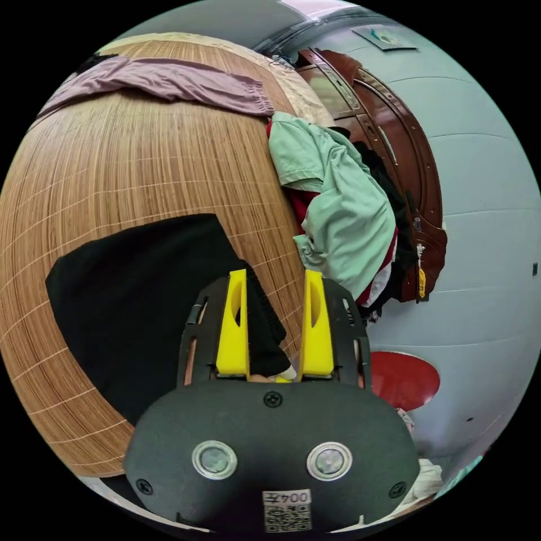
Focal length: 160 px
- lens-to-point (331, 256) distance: 0.331 m
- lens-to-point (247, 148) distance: 0.303 m
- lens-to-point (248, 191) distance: 0.304 m
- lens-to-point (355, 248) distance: 0.344 m
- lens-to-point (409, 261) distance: 0.459 m
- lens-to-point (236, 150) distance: 0.284 m
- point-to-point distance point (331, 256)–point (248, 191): 0.224 m
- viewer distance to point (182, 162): 0.207 m
